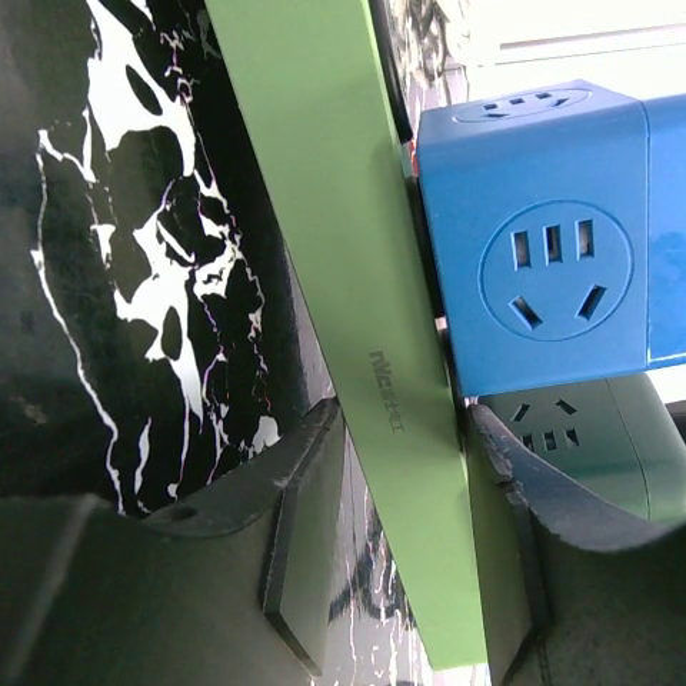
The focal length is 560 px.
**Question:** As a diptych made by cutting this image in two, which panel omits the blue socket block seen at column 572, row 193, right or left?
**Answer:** left

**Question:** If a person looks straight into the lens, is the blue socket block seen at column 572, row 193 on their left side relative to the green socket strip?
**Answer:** yes

